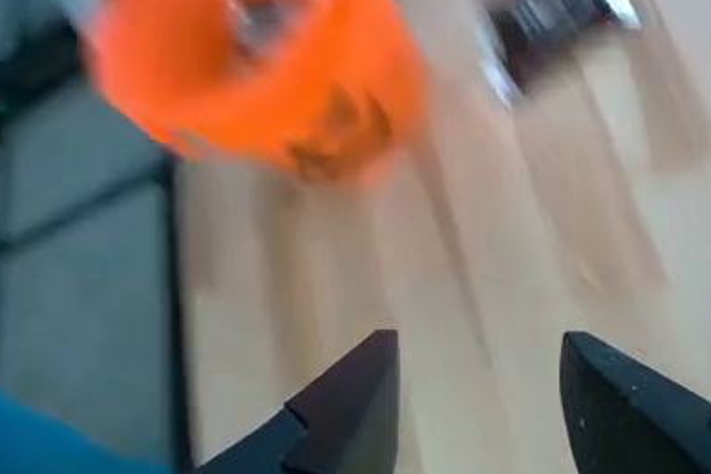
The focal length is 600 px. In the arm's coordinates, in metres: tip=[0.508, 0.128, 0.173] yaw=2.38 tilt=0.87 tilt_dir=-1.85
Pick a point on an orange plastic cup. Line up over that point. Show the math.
Orange plastic cup: pixel (306, 110)
Going straight down, the gripper lands at: (659, 441)
Offset right in the picture ≈ -0.115 m
Offset up in the picture ≈ 0.138 m
Picture right, in the arm's axes = (cos(yaw), sin(yaw)) = (cos(2.38), sin(2.38)) = (-0.724, 0.690)
Picture up, in the arm's axes = (-sin(yaw), cos(yaw)) = (-0.690, -0.724)
Move = offset right * picture right + offset up * picture up = -0.115 * (-0.724, 0.690) + 0.138 * (-0.690, -0.724) = (-0.012, -0.179) m
New position = tip + move = (0.508, 0.128) + (-0.012, -0.179) = (0.496, -0.051) m
Length of the move = sqrt((-0.012)^2 + (-0.179)^2) = 0.179 m
Lined up before the move (within 0.02 m)? 0.179 >= 0.02, so no
